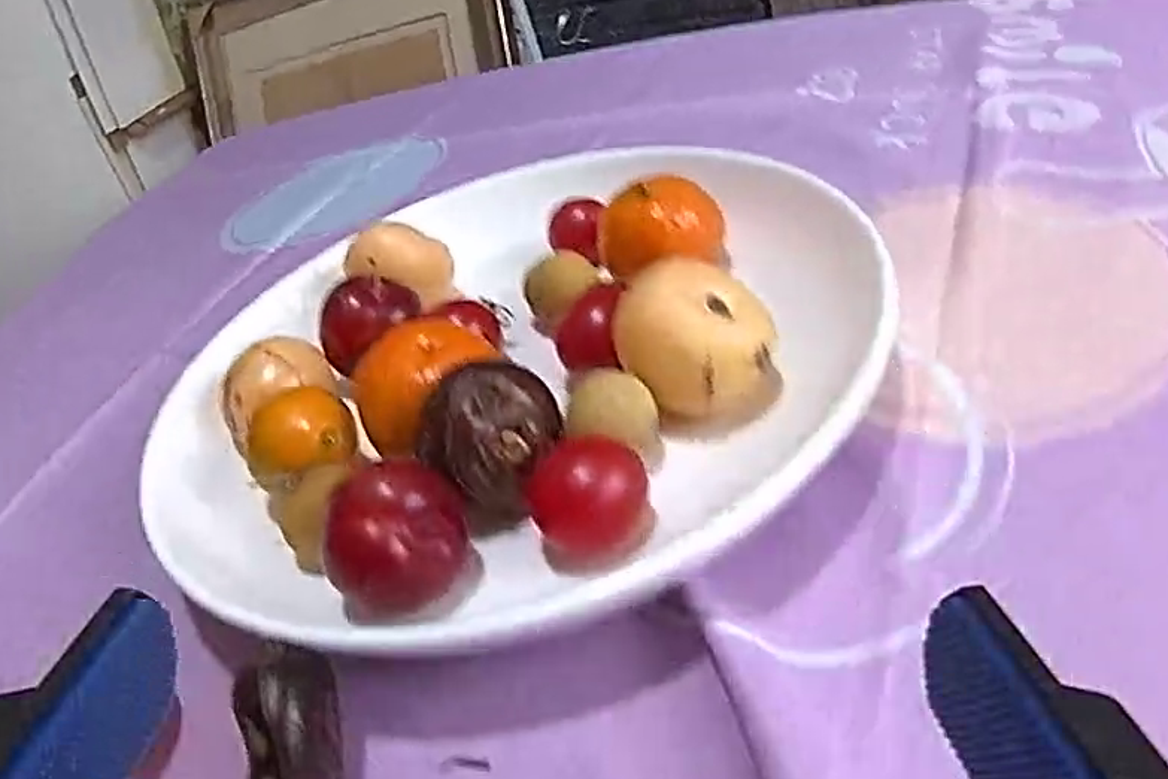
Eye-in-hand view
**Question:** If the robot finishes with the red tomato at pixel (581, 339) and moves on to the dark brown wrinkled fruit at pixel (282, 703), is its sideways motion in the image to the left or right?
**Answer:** left

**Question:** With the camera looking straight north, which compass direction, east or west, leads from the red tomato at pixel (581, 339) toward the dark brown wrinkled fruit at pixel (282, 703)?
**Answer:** west

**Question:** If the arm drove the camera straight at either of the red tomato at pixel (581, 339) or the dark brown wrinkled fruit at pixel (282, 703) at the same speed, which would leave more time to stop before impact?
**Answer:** the red tomato

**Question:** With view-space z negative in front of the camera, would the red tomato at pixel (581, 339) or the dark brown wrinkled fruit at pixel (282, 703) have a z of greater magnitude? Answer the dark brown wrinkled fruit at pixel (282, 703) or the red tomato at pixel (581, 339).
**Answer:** the red tomato

